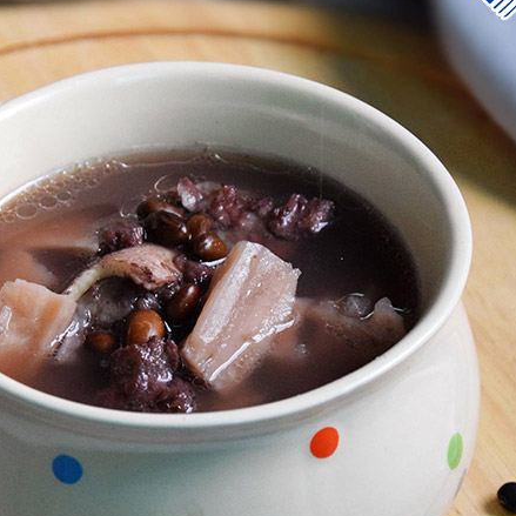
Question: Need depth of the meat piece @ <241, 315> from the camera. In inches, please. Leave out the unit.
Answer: 15.4

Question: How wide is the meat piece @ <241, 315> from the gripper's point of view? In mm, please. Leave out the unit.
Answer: 18

